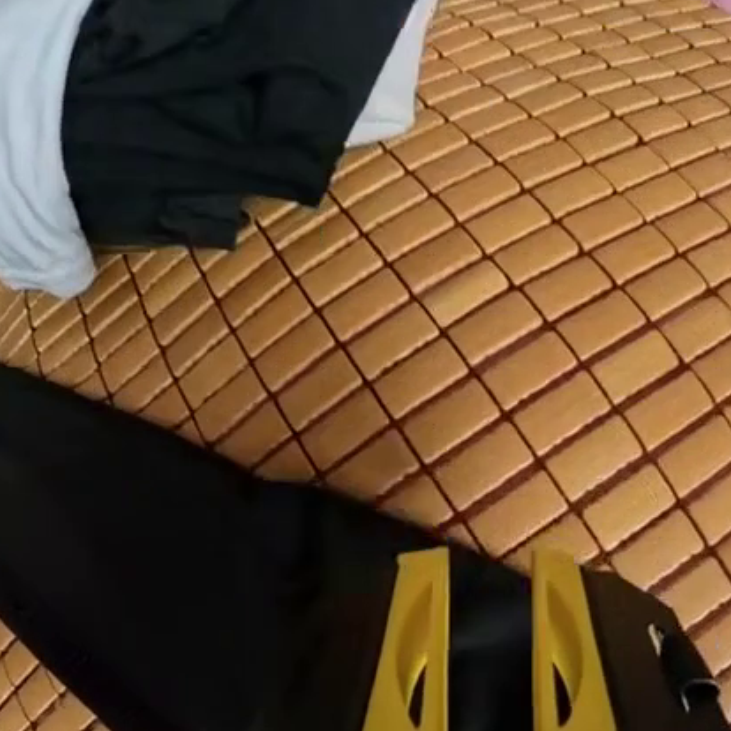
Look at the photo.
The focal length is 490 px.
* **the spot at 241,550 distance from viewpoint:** 26.5 centimetres
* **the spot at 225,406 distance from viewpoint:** 30.7 centimetres
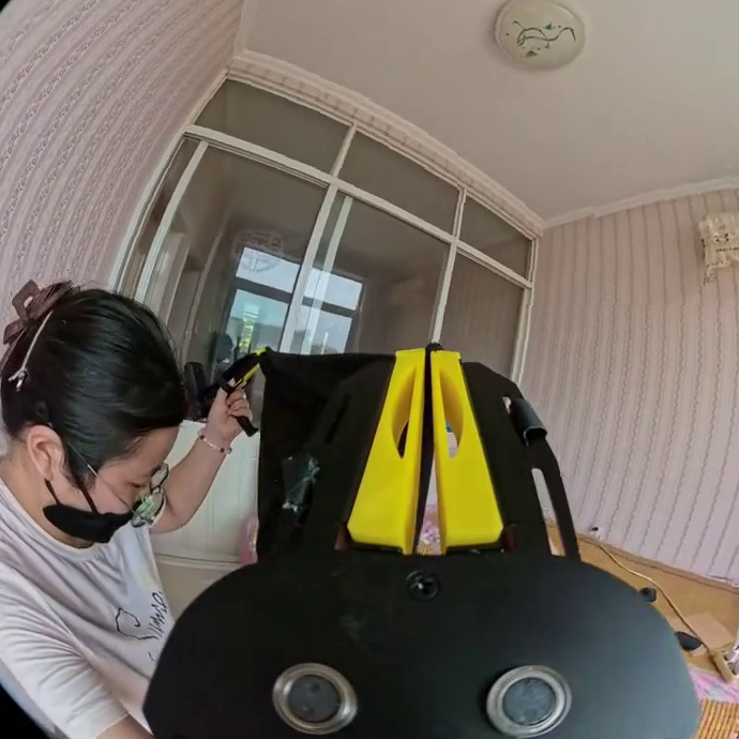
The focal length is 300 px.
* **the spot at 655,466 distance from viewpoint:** 125.4 centimetres
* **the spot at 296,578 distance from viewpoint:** 4.9 centimetres
